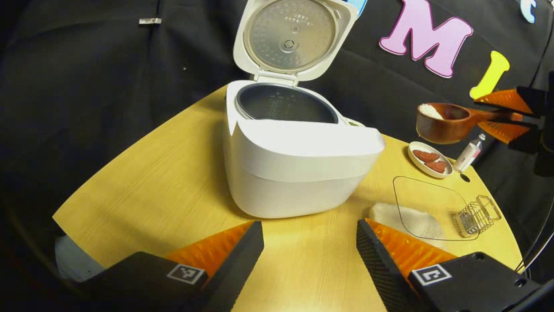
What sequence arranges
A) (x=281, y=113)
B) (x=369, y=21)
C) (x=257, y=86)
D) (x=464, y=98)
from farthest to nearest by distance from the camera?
(x=464, y=98) > (x=369, y=21) > (x=281, y=113) > (x=257, y=86)

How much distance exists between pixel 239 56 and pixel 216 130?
224 millimetres

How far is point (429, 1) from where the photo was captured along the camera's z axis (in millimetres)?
443

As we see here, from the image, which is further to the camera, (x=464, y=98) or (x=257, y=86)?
(x=464, y=98)

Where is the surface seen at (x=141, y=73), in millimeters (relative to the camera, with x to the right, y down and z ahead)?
(-601, -361, 723)

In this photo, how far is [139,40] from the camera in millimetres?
608

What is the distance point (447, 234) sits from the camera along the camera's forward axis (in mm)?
385

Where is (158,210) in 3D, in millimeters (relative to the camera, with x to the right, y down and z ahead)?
(-202, 111, 316)

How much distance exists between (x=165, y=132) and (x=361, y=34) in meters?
0.745

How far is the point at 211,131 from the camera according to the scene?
53.5 centimetres

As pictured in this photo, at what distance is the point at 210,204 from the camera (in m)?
0.361

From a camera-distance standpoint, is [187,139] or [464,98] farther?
[464,98]

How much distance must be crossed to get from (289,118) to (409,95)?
56.9cm

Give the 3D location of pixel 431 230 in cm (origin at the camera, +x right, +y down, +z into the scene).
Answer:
(33.5, 21.1, 36.7)

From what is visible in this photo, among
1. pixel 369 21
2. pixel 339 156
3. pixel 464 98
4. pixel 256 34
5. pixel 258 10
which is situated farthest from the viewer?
pixel 464 98

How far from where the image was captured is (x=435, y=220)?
396 millimetres

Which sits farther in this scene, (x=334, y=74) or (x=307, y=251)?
(x=334, y=74)

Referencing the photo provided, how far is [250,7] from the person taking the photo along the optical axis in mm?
316

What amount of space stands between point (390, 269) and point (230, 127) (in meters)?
0.280

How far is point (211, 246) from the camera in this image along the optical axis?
11.8 centimetres

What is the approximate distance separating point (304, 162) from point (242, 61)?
12.32 inches

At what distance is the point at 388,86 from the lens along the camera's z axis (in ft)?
2.374

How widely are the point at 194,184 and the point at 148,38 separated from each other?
74.7 cm
